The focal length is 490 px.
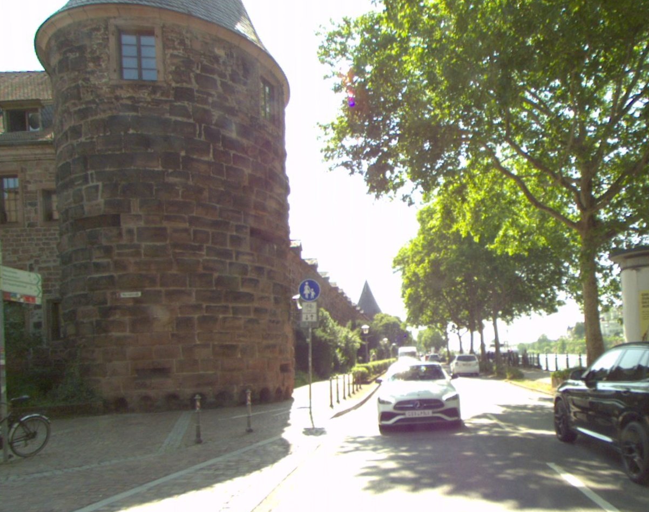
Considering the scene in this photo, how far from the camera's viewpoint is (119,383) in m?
14.8

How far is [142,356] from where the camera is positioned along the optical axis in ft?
48.5

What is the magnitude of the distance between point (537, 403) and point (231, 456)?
10.8 meters

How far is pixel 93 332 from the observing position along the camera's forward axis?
50.5ft

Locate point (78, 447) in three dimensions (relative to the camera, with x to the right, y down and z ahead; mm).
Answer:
(-4847, 3854, 10137)

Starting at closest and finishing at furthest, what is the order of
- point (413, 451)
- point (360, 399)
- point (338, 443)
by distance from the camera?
point (413, 451), point (338, 443), point (360, 399)

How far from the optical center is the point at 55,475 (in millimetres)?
7712

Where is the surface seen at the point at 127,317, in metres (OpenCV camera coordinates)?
(-5.48, 1.86, 15.06)

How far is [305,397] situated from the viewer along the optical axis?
19271 mm

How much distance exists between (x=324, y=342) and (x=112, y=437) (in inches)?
945

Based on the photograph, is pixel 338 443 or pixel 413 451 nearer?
pixel 413 451

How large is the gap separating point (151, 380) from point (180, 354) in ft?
3.89

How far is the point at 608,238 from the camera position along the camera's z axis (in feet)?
54.6

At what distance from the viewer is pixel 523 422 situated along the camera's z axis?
34.2 feet

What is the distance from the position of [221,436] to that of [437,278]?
3411 centimetres

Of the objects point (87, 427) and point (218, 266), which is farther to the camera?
point (218, 266)

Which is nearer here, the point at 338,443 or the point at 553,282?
the point at 338,443

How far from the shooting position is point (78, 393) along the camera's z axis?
15.1 meters

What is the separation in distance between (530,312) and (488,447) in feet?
198

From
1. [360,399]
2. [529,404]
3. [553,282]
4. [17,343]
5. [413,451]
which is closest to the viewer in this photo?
[413,451]

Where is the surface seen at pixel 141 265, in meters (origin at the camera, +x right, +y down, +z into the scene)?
(-5.06, 0.39, 15.27)

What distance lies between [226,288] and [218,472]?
8856 mm

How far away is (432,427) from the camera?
10.4 meters
